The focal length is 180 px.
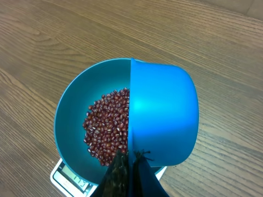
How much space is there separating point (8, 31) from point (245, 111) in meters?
0.571

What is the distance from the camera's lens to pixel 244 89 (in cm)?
31.7

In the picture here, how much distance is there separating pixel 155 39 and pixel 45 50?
25.7cm

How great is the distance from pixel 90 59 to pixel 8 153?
245 mm

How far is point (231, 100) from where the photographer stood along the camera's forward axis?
1.027ft

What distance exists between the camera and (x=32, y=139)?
1.126 feet

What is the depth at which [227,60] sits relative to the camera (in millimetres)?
341

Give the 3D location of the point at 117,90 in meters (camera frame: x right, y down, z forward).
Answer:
(-0.024, -0.013, 0.303)

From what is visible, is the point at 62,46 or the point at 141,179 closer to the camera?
the point at 141,179

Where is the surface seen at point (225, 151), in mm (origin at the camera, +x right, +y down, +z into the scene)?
(153, 86, 286)

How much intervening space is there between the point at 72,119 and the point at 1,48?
1.073 feet

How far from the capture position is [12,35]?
450 millimetres

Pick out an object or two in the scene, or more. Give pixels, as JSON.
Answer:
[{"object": "small blue scoop", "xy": [163, 120]}]

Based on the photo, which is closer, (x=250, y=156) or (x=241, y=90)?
(x=250, y=156)

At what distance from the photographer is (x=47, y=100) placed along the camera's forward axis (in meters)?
0.369

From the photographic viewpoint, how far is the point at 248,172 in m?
0.271

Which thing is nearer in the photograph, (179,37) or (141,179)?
(141,179)

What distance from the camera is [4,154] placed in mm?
341
